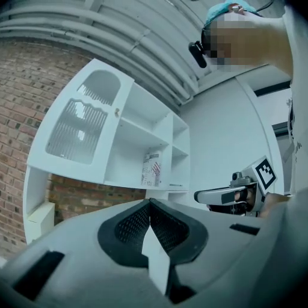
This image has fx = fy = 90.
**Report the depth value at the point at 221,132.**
Its depth is about 0.912 meters.

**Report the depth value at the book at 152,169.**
Its depth is about 0.640 meters.

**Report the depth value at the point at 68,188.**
Its depth is about 0.410 meters.

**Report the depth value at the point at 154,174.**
Its depth is about 0.612 meters.

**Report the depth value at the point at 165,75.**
Its depth is about 0.898 meters.

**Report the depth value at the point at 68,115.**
Its depth is about 0.250 meters.

